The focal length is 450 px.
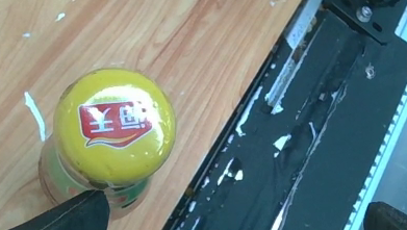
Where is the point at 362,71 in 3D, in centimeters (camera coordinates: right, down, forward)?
(13.7, -3.7, 38.1)

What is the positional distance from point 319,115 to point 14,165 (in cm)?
22.7

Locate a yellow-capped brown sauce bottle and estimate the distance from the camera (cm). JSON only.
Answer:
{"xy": [112, 127], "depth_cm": 12.1}

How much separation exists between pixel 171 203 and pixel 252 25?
155mm

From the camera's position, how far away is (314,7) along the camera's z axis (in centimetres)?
38.6

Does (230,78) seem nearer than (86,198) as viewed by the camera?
No

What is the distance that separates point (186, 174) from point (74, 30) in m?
0.126

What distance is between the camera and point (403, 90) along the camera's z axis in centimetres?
38.9

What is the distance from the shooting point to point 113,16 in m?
0.332

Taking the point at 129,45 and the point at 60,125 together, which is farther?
the point at 129,45

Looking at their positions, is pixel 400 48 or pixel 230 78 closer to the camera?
pixel 230 78

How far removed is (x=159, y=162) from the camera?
12.7 centimetres

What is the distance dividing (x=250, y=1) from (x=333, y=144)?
0.133m

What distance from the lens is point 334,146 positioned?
0.357 metres

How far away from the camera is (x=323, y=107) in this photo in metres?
0.364

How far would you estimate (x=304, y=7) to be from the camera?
1.255 feet

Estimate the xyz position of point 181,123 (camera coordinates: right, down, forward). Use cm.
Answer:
(-1.5, 0.6, 32.8)

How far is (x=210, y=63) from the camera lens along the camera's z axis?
345 mm
